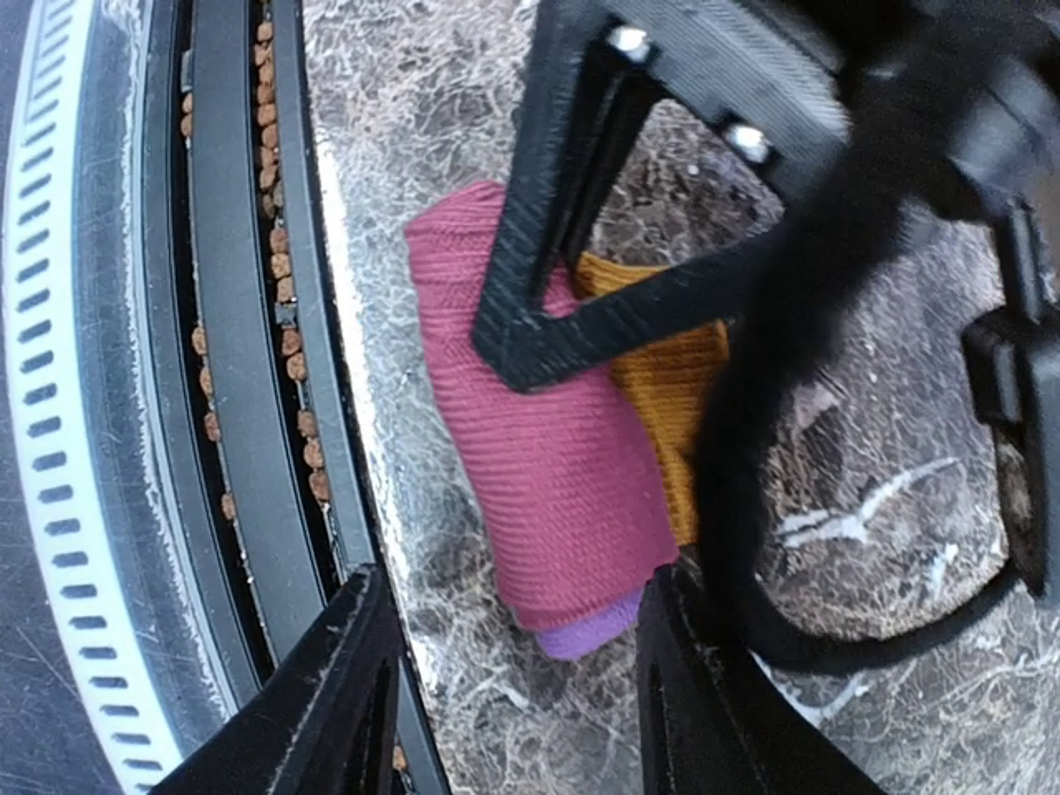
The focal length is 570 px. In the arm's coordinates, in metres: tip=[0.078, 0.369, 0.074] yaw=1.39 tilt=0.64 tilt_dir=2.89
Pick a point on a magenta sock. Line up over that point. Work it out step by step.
Magenta sock: pixel (560, 464)
Going straight down, the gripper lands at: (513, 555)
Error right in the picture ~ 0.009 m
Error up in the picture ~ 0.019 m
Picture right, in the arm's axes = (cos(yaw), sin(yaw)) = (cos(1.39), sin(1.39)) = (0.180, 0.984)
Picture up, in the arm's axes = (-sin(yaw), cos(yaw)) = (-0.984, 0.180)
Move = error right * picture right + error up * picture up = 0.009 * (0.180, 0.984) + 0.019 * (-0.984, 0.180) = (-0.017, 0.012) m
Goal = tip + move = (0.078, 0.369) + (-0.017, 0.012) = (0.061, 0.381) m
Length of the move = sqrt((-0.017)**2 + 0.012**2) = 0.021 m
Lined up before moving (within 0.02 m)? 0.021 >= 0.02, so no
